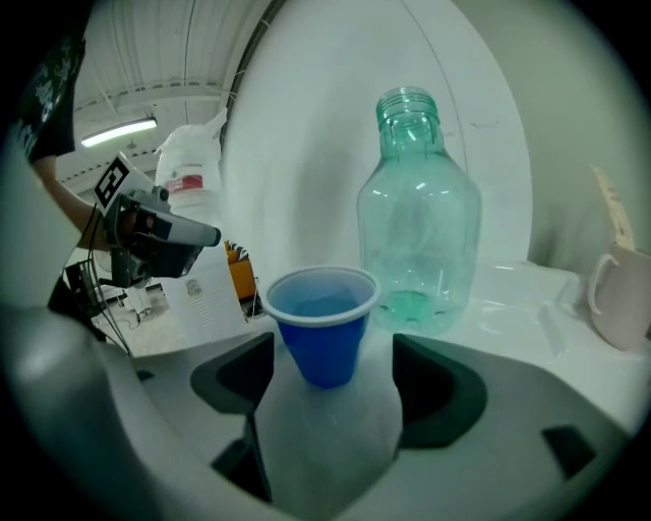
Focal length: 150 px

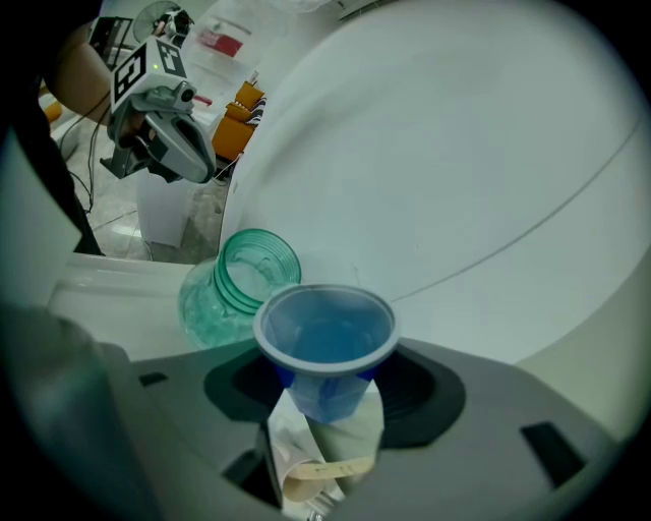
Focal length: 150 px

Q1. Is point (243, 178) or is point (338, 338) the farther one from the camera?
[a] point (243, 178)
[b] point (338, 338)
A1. a

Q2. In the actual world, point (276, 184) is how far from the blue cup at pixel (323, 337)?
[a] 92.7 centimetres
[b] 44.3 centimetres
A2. b

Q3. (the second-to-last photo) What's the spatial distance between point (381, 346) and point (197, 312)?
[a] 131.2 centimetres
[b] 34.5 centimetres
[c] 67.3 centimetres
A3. c

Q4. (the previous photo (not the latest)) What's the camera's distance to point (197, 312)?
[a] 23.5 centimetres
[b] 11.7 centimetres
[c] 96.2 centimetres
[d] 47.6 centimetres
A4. d

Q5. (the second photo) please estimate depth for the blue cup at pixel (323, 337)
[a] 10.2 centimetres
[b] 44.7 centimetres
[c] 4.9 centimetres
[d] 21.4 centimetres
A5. a

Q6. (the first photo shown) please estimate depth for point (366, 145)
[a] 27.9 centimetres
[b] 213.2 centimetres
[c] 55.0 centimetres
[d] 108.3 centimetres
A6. a

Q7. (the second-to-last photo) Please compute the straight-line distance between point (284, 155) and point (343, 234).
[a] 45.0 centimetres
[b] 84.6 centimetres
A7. a

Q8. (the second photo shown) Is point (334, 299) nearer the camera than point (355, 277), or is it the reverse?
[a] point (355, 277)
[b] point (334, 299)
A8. b

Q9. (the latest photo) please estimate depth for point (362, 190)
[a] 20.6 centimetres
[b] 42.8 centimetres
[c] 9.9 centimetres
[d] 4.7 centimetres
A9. a

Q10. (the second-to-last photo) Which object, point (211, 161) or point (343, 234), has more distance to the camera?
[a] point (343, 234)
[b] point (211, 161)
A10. b

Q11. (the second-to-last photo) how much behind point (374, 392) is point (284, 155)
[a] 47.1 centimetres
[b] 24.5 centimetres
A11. a

